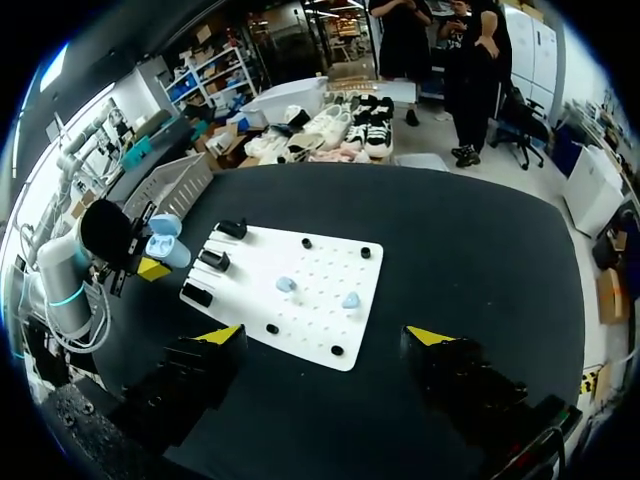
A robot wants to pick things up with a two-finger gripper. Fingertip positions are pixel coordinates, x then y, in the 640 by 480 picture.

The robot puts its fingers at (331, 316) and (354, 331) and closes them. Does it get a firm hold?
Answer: No

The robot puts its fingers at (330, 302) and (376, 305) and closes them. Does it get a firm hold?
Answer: Yes

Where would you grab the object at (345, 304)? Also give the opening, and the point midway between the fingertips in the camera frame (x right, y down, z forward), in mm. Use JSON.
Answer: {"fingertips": [[335, 312], [369, 300]], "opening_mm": 40, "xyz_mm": [30, 61, 222]}

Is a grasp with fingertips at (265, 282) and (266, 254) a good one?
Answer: No

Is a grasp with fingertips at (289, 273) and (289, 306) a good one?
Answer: Yes

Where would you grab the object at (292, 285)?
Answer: [[276, 290], [303, 288]]

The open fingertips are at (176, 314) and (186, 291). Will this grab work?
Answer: No

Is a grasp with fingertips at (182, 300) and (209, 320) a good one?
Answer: No

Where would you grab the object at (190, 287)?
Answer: [[195, 309], [206, 284]]

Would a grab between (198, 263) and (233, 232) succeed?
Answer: No

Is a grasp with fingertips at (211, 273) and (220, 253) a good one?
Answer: Yes

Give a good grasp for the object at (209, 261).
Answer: [[211, 280], [226, 248]]

